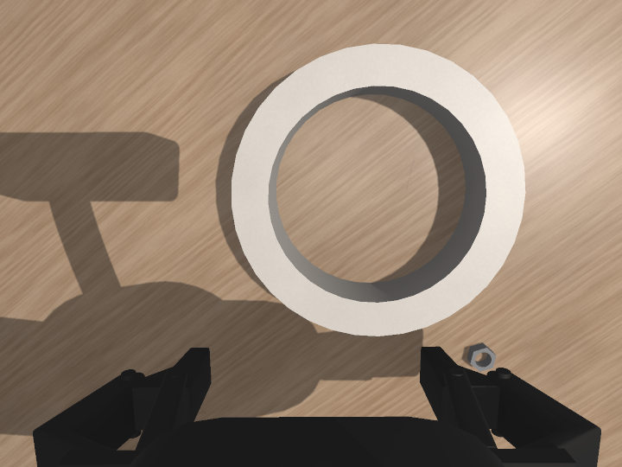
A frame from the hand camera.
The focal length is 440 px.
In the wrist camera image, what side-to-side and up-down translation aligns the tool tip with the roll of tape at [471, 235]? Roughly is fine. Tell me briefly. About 0.06 m right and 0.05 m up.
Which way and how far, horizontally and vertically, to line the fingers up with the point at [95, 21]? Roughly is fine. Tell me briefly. That's 0.08 m left and 0.13 m up.
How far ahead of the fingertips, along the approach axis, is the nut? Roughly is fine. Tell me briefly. The nut: 0.02 m.
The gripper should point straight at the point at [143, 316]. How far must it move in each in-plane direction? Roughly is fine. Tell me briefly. Slide 0.07 m left and 0.01 m up.
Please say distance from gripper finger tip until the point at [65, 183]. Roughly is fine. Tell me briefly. Around 0.13 m to the point at [65, 183].
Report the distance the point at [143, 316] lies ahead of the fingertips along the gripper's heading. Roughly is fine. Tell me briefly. Estimated 0.03 m.
